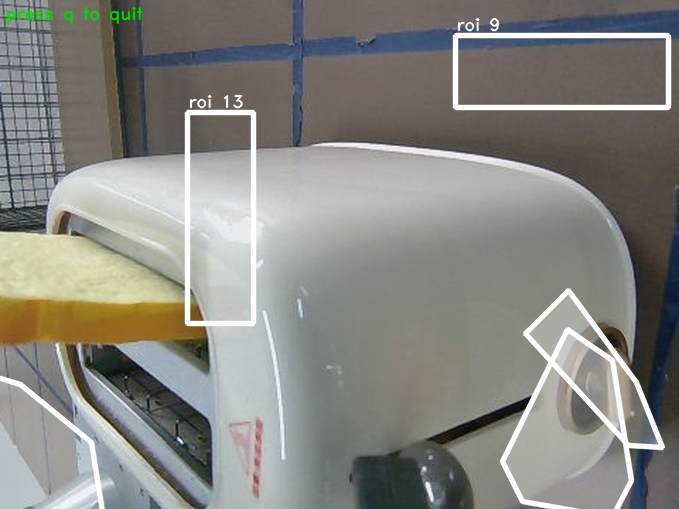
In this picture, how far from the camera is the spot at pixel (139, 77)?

Its depth is about 59.5 cm.

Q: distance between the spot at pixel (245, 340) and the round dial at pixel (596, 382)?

That's roughly 12.3 cm.

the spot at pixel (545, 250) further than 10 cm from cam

yes

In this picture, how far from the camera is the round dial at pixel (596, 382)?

Maybe 22.1 cm.

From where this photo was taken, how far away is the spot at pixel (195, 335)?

Depth: 21.1 cm.

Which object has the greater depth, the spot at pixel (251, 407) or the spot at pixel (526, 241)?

the spot at pixel (526, 241)

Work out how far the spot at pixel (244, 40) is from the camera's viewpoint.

Approximately 45.3 cm.

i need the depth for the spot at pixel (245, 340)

Approximately 17.4 cm.

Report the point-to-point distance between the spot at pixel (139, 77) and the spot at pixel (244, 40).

approx 18.4 cm

